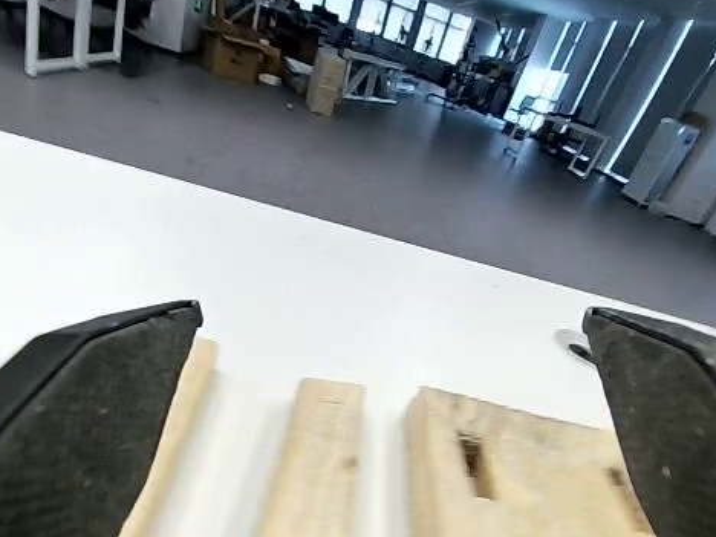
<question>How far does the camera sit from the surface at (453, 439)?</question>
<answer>217 mm</answer>
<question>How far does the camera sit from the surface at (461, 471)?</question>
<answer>200 mm</answer>
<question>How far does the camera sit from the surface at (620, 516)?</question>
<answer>206 mm</answer>
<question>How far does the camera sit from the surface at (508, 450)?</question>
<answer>221 mm</answer>
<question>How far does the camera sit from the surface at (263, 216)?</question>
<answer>431 mm</answer>
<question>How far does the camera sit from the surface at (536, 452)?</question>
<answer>226 mm</answer>
